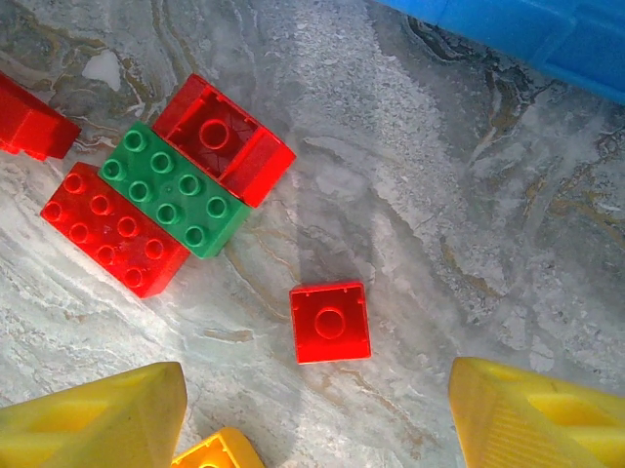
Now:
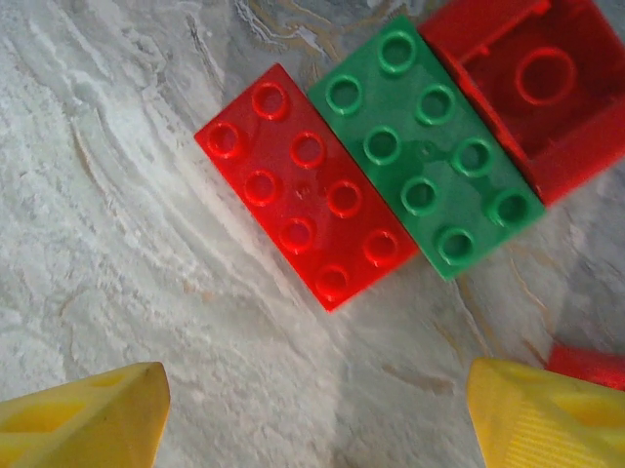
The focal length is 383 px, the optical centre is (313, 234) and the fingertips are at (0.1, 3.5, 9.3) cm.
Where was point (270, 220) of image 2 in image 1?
[90, 251]
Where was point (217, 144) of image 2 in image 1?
[50, 215]
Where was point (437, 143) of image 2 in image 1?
[169, 182]
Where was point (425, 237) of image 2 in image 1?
[182, 236]
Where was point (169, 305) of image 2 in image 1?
[58, 332]
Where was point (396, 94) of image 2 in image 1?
[141, 162]
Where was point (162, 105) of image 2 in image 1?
[29, 202]
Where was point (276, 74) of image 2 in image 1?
[77, 167]
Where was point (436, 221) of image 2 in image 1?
[182, 225]
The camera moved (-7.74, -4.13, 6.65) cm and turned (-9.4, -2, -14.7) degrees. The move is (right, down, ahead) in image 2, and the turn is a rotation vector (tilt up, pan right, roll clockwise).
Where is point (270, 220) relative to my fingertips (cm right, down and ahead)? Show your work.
Match in image 1: (90, 251)
Lens distortion: small
With the camera's turn undone = (90, 251) rotated by (9.4, 2, 14.7) degrees = (115, 133)
Disparity in x = 115 − 270 = -155 px
Pixels from centre = 115 − 313 = -198 px
Depth = (focal length × move right − pixels from centre × move ahead) / disparity = (383 × (-7.74) − (-198) × 6.65) / (-155) = (-2964.42 − (-1316.7)) / (-155) = -1647.72 / (-155) = 10.6 cm
Right of the camera = (x − centre x) × depth / focal length = (270 − 313) × 10.6 / 383 = -1.2 cm
Down from the camera = (y − centre y) × depth / focal length = (220 − 234) × 10.6 / 383 = -0.4 cm
From the fingertips = (right, down, depth) − fingertips = (-1.2, -0.4, 10.6) − (0.1, 3.5, 9.3) = (-1.3, -3.9, 1.3) cm
Is that point where the fingertips would close? no
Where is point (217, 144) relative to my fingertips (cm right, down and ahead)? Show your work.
Match in image 1: (50, 215)
Lens distortion: small
With the camera's turn undone = (50, 215) rotated by (9.4, 2, 14.7) degrees = (82, 87)
Disparity in x = 82 − 217 = -135 px
Pixels from centre = 82 − 313 = -231 px
Depth = (focal length × move right − pixels from centre × move ahead) / disparity = (383 × (-7.74) − (-231) × 6.65) / (-135) = (-2964.42 − (-1536.15)) / (-135) = -1428.27 / (-135) = 10.6 cm
Right of the camera = (x − centre x) × depth / focal length = (217 − 313) × 10.6 / 383 = -2.7 cm
Down from the camera = (y − centre y) × depth / focal length = (144 − 234) × 10.6 / 383 = -2.5 cm
From the fingertips = (right, down, depth) − fingertips = (-2.7, -2.5, 10.6) − (0.1, 3.5, 9.3) = (-2.8, -6.0, 1.3) cm
Is that point where the fingertips would close? no
